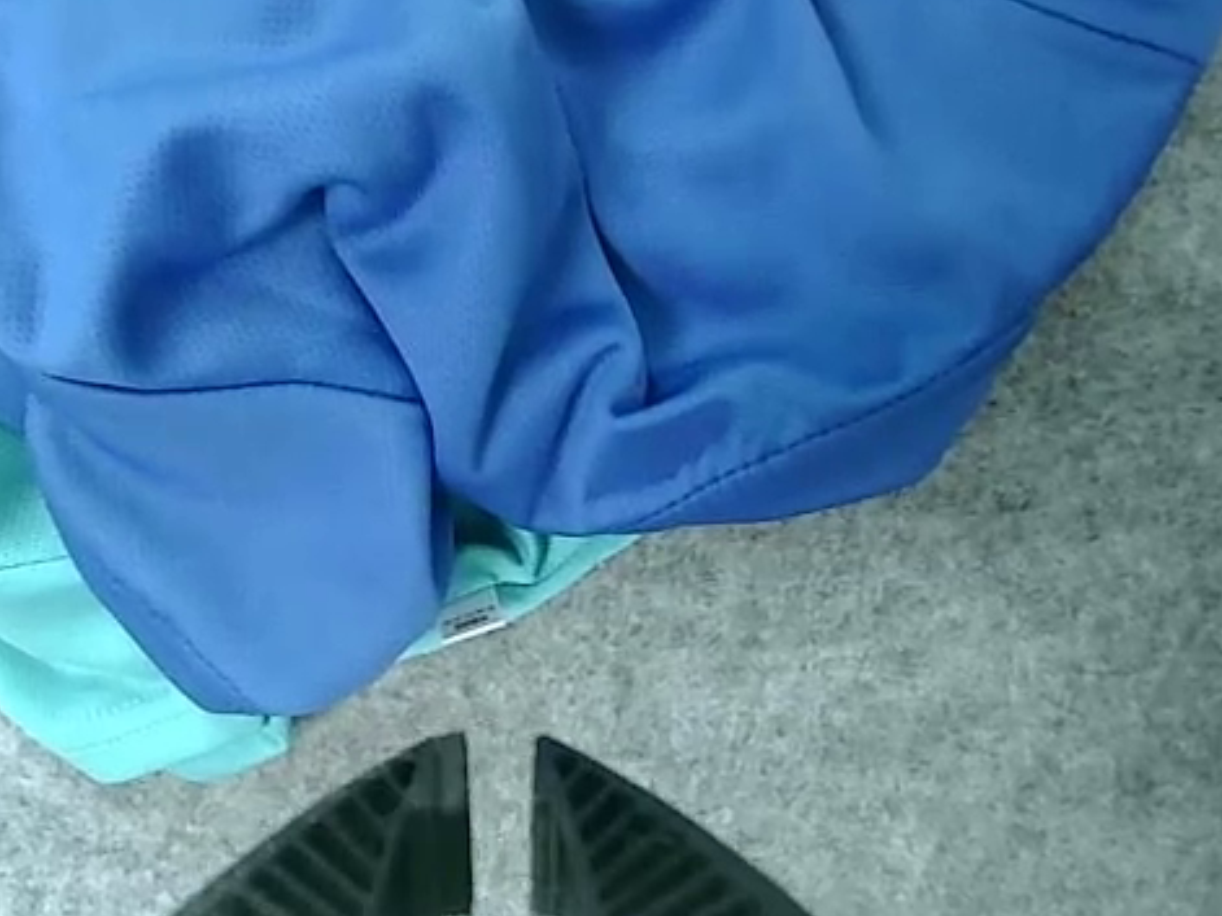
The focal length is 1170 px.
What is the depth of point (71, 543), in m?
0.209
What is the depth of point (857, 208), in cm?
21.5
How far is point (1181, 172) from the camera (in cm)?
22.9
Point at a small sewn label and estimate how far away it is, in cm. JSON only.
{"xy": [473, 616], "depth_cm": 23.6}
